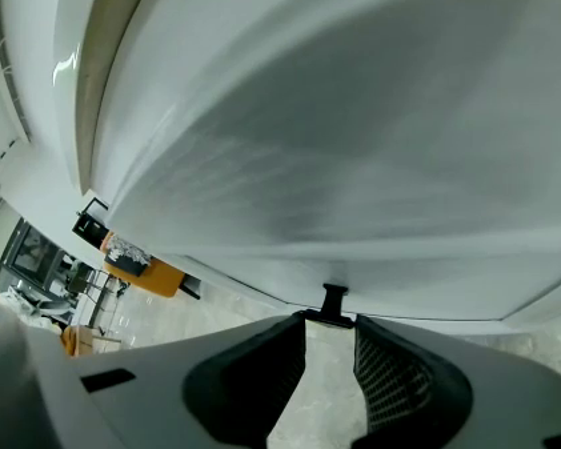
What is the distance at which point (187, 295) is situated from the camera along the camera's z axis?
1.249m

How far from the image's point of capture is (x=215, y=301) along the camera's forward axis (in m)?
1.077

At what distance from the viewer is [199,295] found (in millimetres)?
1180

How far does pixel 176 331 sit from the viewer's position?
1.175 meters

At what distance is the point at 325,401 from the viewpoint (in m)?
0.510

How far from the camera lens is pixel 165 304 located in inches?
53.31

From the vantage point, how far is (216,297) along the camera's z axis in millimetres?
1083
